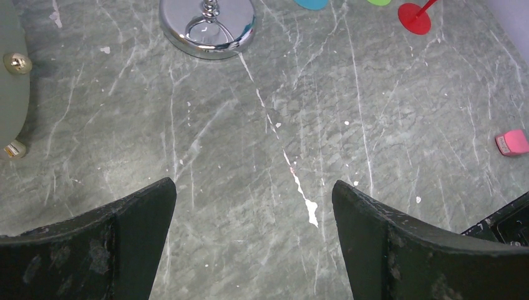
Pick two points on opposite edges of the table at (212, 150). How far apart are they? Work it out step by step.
Actual span ≈ 70.9 cm
Edge pixels: (29, 150), (496, 150)
Span in the image = 496 − 29 = 467 px
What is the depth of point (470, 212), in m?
0.424
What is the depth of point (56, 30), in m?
0.358
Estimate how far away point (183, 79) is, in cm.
38.0
